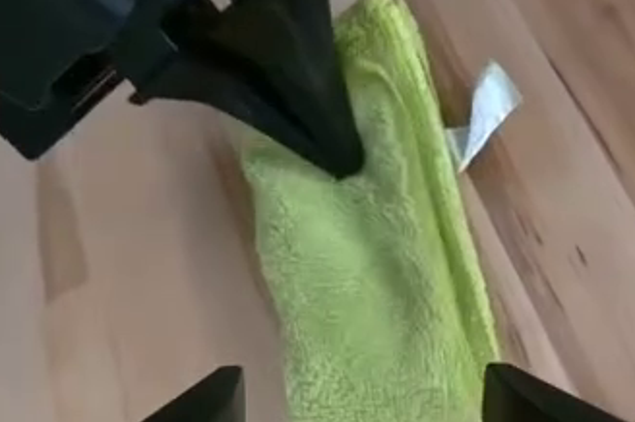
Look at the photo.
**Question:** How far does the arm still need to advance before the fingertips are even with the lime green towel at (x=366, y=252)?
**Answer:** about 118 mm

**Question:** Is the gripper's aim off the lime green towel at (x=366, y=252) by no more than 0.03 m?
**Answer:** yes

